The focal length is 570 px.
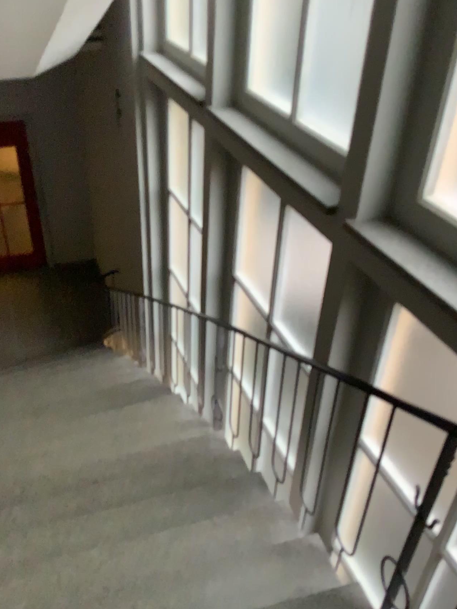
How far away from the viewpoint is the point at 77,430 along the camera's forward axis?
4230mm

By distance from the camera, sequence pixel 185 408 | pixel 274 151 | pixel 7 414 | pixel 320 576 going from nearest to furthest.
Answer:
pixel 320 576 → pixel 274 151 → pixel 185 408 → pixel 7 414

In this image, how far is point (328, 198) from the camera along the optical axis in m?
2.49

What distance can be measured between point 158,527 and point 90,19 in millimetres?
3389

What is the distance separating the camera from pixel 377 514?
2.62 meters

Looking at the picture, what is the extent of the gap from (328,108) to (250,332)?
1.73m

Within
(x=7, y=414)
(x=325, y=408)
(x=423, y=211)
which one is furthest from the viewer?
(x=7, y=414)

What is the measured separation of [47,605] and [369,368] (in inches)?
66.0

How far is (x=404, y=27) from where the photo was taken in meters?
1.89

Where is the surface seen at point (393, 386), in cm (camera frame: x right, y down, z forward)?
(75, 37, 257)

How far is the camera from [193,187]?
15.2 ft

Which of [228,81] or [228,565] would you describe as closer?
[228,565]

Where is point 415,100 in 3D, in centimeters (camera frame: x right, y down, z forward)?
(67, -73, 202)

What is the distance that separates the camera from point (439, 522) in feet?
6.79

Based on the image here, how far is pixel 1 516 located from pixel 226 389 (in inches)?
57.8

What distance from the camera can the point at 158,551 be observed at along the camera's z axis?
8.15 feet

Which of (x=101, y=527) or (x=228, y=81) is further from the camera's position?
(x=228, y=81)

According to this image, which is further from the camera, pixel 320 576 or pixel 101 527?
pixel 101 527

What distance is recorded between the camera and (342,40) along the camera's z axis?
89.2 inches

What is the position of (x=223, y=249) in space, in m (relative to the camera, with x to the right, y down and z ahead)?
(-0.04, -0.40, 4.09)

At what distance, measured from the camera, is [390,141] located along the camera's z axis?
214 centimetres

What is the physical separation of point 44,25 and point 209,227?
5.82 ft

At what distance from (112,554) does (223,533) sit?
0.50 m
